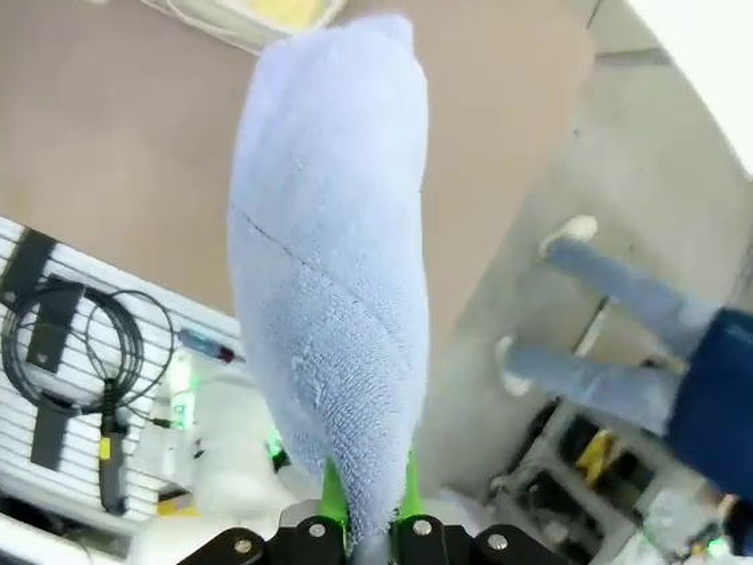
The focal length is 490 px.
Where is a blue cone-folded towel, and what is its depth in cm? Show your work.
Pixel: (328, 164)
Endpoints: (236, 300), (427, 299)
Span in pixels = √((427 - 236)² + (300 - 299)²) = 191 px
Real span ≈ 6.6 cm
Distance = focal length × real span / span in pixels = 490 × 6.6 / 191 = 16.9 cm
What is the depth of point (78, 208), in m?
0.47
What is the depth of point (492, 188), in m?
0.62
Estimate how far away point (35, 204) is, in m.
0.45
